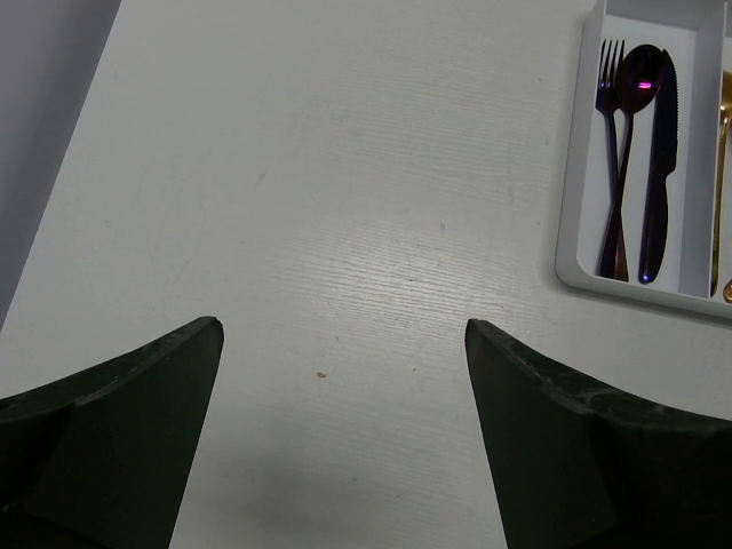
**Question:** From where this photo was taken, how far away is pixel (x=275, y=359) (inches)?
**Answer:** about 13.6 inches

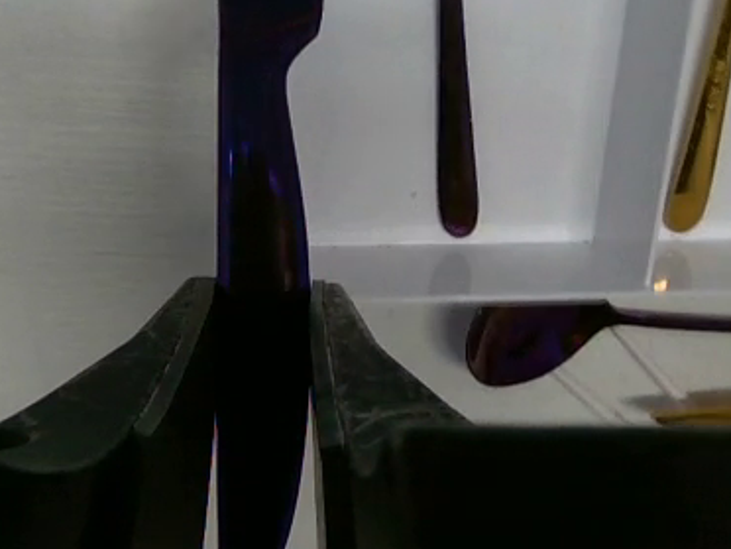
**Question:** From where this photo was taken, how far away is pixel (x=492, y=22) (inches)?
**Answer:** about 8.3 inches

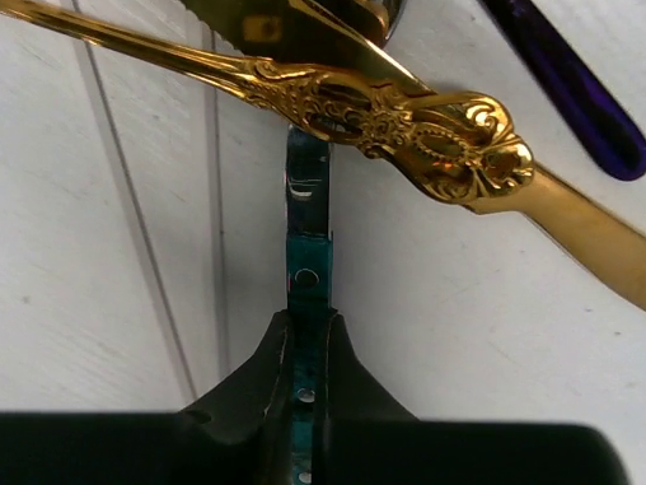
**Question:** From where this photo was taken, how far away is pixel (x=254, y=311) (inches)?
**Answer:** about 6.1 inches

